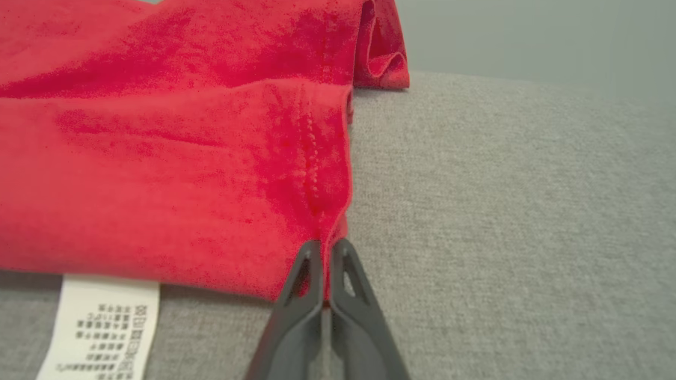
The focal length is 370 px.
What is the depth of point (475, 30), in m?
0.499
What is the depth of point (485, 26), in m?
0.495
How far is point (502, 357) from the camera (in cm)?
10.4
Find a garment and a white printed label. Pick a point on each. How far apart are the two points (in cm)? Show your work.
Garment: pixel (88, 131), depth ≈ 12.8 cm
White printed label: pixel (108, 313), depth ≈ 10.3 cm
Offset across the image ≈ 6.2 cm
Depth offset = 12.8 − 10.3 = 2.5 cm
Straight-line distance = √(offset across the image² + depth offset²) = √(6.2² + 2.5²) = 6.7 cm
